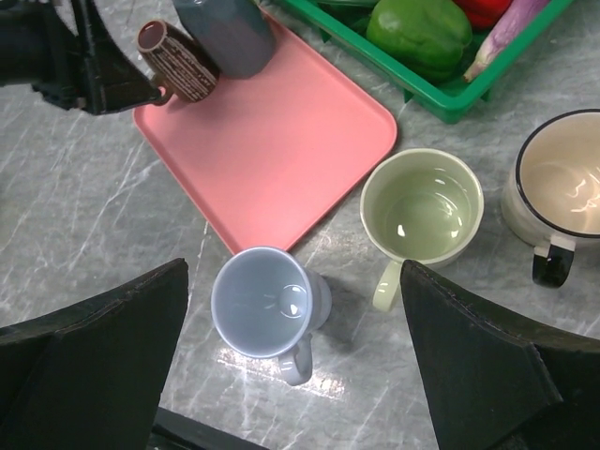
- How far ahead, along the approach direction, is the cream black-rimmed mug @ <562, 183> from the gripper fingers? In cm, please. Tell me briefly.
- Around 14.8 cm forward.
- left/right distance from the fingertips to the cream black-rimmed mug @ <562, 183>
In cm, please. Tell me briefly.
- Maybe 22.4 cm to the right.
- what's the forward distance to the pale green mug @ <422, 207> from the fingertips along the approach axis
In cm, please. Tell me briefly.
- I'd say 15.4 cm.
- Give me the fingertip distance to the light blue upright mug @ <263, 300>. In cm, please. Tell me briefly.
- The gap is 20.6 cm.
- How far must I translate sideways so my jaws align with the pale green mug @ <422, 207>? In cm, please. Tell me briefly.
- 11.3 cm to the right.
